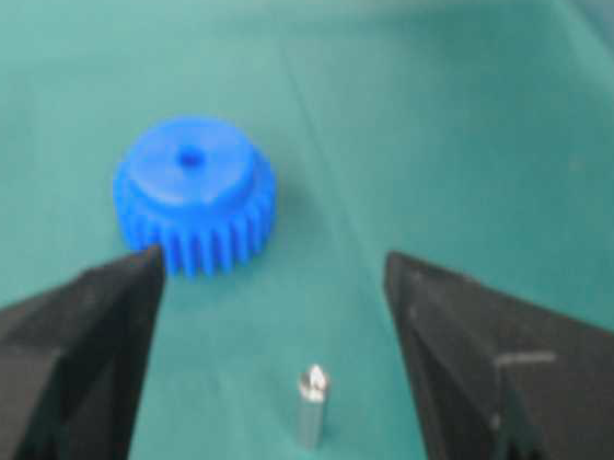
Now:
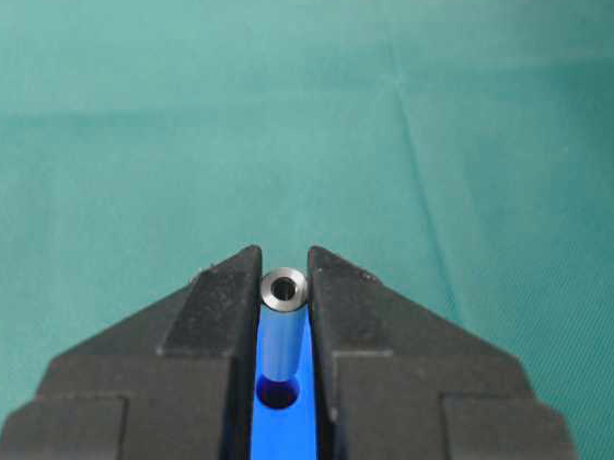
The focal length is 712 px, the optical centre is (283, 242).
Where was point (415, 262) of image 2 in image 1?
[288, 127]
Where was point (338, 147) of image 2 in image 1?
[233, 68]
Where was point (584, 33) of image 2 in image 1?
out of view
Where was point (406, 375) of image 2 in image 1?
on the gripper
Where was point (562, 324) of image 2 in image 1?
[390, 154]
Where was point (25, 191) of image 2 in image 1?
[8, 105]
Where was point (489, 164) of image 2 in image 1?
[340, 72]
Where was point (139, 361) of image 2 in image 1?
on the gripper
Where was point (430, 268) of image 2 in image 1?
[299, 130]
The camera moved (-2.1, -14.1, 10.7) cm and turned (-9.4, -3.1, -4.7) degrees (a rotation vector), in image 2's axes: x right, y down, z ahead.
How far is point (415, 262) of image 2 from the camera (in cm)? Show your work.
Match in image 1: (288, 127)
Lens distortion: small
Without the rotation = (288, 127) rotated by (9.4, 3.1, 4.7) degrees = (342, 5)
Parallax in y = 5 − 262 = -257 px
Pixels from centre = 5 − 242 = -237 px
Depth = (focal length × move down − pixels from centre × move ahead) / parallax = (712 × (-14.1) − (-237) × 10.7) / (-257) = (-10039.2 − (-2535.9)) / (-257) = -7503.3 / (-257) = 29.2 cm
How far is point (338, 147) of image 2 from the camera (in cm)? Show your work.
Match in image 1: (233, 68)
Lens distortion: small
Without the rotation = (233, 68) rotated by (9.4, 3.1, 4.7) degrees = (290, -64)
Parallax in y = -64 − 147 = -211 px
Pixels from centre = -64 − 242 = -306 px
Depth = (focal length × move down − pixels from centre × move ahead) / parallax = (712 × (-14.1) − (-306) × 10.7) / (-211) = (-10039.2 − (-3274.2)) / (-211) = -6765 / (-211) = 32.1 cm
